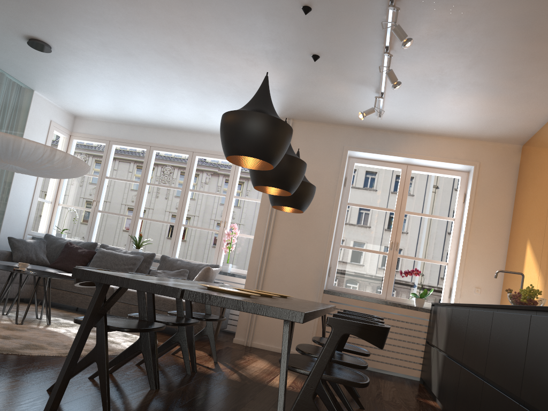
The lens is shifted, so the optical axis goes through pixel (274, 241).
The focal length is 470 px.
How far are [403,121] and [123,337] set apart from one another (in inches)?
146

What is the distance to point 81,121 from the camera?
7440 mm

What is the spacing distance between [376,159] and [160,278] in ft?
11.9

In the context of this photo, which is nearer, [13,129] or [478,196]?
[478,196]

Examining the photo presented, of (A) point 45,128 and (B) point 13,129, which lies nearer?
(B) point 13,129

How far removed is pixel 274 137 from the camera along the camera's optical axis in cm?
252

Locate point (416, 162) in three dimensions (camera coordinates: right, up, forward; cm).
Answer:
(169, 93, 562)

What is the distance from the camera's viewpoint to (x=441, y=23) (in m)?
3.35

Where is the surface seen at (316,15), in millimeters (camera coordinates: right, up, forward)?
(313, 1682, 3525)

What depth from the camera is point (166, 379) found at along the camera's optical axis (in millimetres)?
3235

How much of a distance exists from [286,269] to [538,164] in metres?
2.85

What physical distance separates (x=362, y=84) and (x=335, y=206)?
1522 millimetres

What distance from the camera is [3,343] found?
3.34 m

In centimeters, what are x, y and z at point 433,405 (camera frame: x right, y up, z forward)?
(136, -141, 404)

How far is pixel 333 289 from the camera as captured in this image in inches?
225

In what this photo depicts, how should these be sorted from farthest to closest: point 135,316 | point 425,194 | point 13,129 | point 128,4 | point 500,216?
1. point 425,194
2. point 13,129
3. point 500,216
4. point 128,4
5. point 135,316

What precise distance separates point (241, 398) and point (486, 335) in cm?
157

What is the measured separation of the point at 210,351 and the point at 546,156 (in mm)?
3655

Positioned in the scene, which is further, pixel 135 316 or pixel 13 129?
pixel 13 129

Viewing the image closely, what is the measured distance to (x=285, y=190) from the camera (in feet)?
10.6

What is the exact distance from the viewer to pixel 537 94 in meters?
4.09

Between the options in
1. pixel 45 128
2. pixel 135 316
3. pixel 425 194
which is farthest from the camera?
pixel 425 194

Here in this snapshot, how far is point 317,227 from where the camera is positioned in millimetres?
5599
